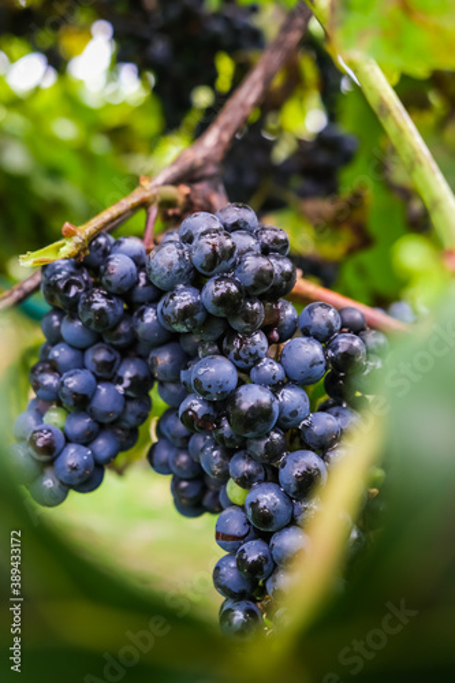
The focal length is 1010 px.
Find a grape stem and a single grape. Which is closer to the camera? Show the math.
Grape stem: at (340, 302), depth: about 36.1 cm
Single grape: at (302, 473), depth: about 30.3 cm
Compare the depths: 30.3 < 36.1
Answer: single grape
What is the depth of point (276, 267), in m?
0.319
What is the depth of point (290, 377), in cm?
32.0
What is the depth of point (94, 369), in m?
0.343
